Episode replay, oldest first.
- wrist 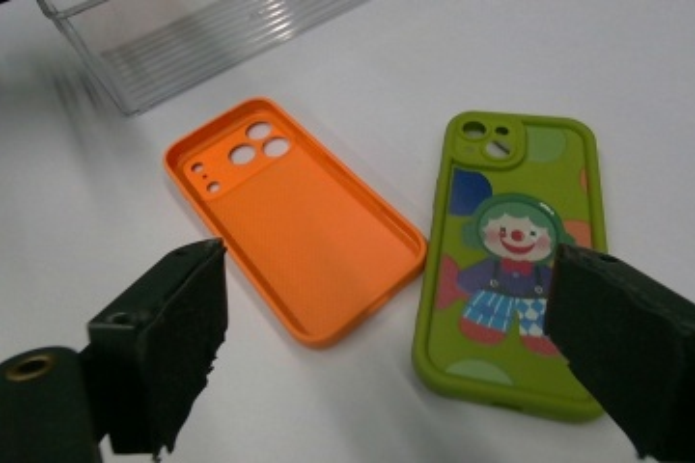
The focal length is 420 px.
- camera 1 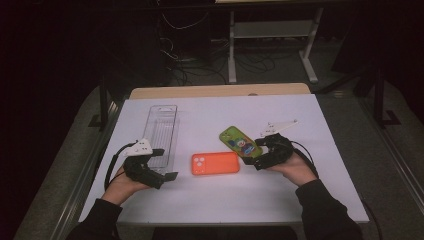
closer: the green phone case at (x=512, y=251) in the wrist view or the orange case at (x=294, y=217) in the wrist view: green phone case
